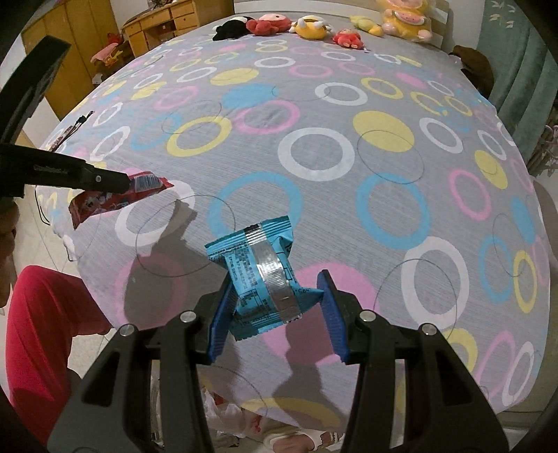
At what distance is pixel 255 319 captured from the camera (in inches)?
3.82

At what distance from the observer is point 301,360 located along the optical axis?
0.16 metres

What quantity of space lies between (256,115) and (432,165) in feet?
0.98

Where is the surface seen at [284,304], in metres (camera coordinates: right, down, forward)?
(0.003, 0.038, 0.097)

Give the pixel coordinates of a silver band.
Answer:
(273, 274)

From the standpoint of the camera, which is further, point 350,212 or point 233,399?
point 350,212

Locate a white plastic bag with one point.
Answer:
(223, 414)

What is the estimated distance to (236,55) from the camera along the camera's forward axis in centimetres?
50.4

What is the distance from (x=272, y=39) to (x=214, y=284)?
34.22 inches

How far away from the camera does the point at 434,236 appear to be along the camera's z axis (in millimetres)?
209

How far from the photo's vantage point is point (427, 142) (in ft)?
0.95

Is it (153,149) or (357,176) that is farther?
(153,149)

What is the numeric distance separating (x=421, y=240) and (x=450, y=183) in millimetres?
132

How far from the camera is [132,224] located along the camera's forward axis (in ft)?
0.74

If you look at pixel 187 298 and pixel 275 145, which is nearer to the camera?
pixel 187 298

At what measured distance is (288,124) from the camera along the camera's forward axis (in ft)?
1.01

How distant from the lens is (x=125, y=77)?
582 millimetres

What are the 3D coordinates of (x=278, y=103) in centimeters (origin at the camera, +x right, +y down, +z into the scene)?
(-0.1, -21.4, 33.9)

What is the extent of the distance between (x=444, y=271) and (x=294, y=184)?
20.8cm
